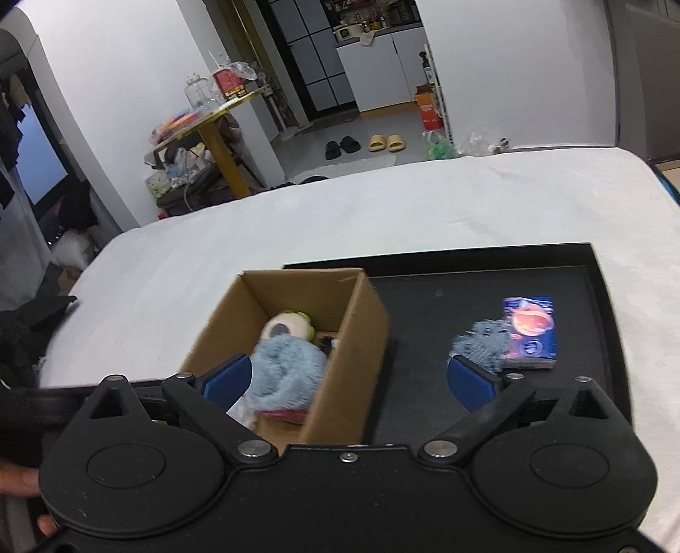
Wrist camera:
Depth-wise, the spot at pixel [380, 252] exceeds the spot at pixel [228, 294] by 13 centimetres.
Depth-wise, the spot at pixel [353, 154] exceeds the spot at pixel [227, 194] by 52 centimetres.
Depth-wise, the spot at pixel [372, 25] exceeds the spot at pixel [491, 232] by 161 centimetres.
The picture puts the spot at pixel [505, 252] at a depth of 33 centimetres.
